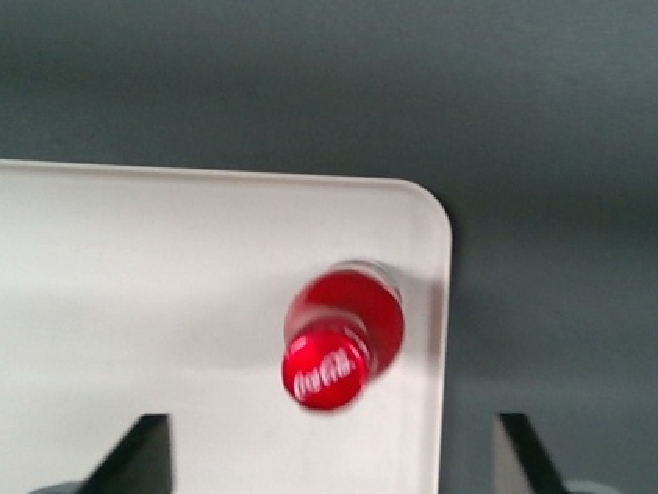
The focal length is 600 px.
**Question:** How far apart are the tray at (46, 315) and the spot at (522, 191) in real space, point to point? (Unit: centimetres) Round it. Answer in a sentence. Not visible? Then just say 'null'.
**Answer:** The segment joining the tray at (46, 315) and the spot at (522, 191) has a length of 30cm.

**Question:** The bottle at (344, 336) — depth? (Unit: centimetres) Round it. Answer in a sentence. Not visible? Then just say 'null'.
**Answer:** The distance between the lens and the bottle at (344, 336) is 19cm.

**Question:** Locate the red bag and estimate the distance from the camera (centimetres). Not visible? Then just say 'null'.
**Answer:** null

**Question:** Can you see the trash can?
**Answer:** No.

